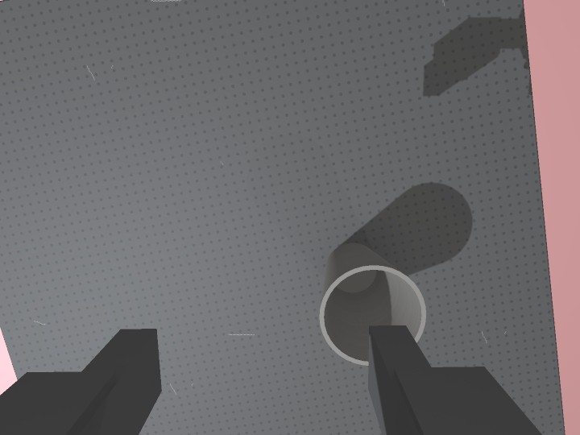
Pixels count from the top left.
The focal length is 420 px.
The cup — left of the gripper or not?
nope
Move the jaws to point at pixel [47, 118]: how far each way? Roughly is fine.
21cm to the left, then 8cm up
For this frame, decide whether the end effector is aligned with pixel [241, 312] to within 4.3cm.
nope
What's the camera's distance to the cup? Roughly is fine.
36cm
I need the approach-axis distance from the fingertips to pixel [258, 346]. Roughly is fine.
25cm
